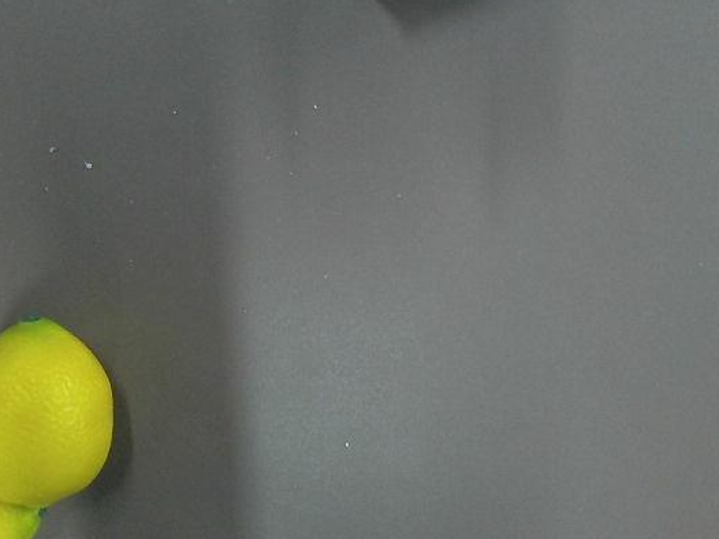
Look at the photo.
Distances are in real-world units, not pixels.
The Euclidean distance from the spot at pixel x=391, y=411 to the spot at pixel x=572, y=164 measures 16.2 centimeters.
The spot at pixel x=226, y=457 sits 35.0 centimeters from the camera.
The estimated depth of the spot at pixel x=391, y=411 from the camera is 34.6 centimeters.
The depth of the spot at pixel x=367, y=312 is 33.6 centimeters.
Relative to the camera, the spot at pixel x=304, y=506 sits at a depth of 35.6 centimeters.
